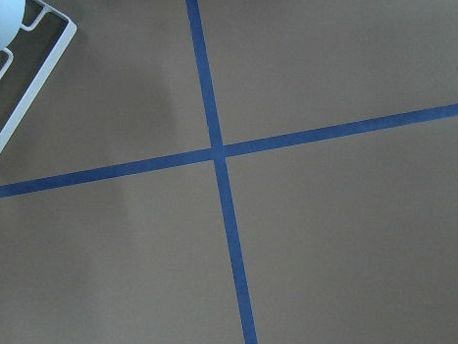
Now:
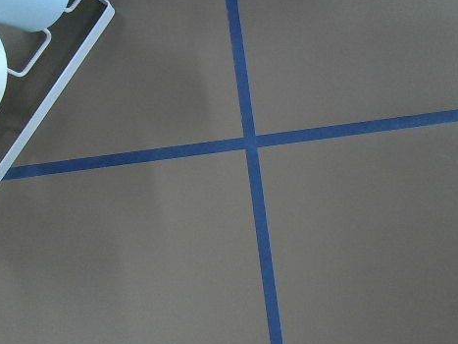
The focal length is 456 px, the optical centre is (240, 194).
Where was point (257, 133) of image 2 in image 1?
[224, 143]
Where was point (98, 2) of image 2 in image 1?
[59, 19]
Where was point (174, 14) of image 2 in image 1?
[136, 27]
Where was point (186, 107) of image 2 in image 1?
[152, 120]
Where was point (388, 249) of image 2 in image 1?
[362, 253]
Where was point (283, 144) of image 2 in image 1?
[252, 153]
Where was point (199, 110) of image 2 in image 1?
[165, 123]
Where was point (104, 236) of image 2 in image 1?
[75, 254]
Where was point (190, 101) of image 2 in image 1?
[156, 114]
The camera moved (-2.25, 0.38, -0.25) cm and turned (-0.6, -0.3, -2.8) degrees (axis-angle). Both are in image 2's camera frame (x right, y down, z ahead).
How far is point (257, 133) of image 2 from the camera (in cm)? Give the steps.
In image 1: (224, 143)
Lens distortion: small
With the camera's turn undone = (224, 143) rotated by (0.6, 0.3, 2.8) degrees = (229, 138)
Shift in x = 229 - 257 = -28 px
Pixels from centre = 229 - 240 = -11 px
Depth = (focal length * move right - pixels from centre * move ahead) / shift = (456 * (-2.25) - (-11) * (-0.25)) / (-28) = (-1026 - 2.75) / (-28) = -1028.75 / (-28) = 36.7 cm
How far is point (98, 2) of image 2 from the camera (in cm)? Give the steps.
In image 1: (59, 19)
Lens distortion: small
With the camera's turn undone = (59, 19) rotated by (0.6, 0.3, 2.8) degrees = (70, 5)
Shift in x = 70 - 98 = -28 px
Pixels from centre = 70 - 240 = -170 px
Depth = (focal length * move right - pixels from centre * move ahead) / shift = (456 * (-2.25) - (-170) * (-0.25)) / (-28) = (-1026 - 42.5) / (-28) = -1068.5 / (-28) = 38.2 cm
